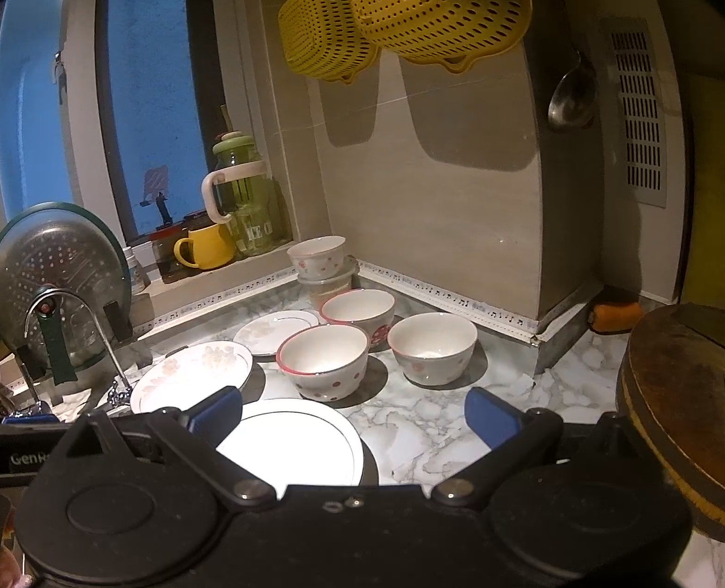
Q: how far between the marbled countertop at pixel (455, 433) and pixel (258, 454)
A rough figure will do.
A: Around 9 inches.
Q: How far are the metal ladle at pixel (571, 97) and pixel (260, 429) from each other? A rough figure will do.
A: Around 20 inches.
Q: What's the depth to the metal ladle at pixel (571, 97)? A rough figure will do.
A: Around 10 inches.
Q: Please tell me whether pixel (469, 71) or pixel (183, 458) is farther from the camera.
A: Pixel (469, 71).
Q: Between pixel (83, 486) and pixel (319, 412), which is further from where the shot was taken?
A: Pixel (319, 412).
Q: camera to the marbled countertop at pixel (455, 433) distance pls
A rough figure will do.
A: Around 14 inches.
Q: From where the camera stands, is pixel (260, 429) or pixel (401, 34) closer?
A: Pixel (401, 34).
